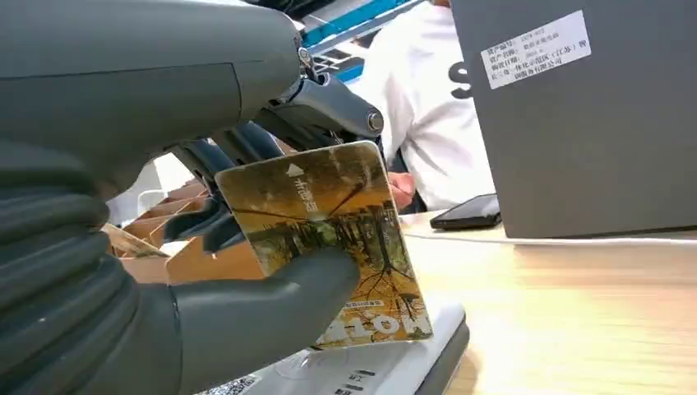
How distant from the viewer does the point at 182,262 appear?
0.777 ft

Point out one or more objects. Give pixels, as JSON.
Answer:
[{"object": "yellow-and-brown printed plastic card", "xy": [329, 239]}, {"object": "dark phone", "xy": [469, 212]}, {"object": "light wooden table", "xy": [575, 313]}, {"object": "flat grey card sensor", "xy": [395, 371]}]
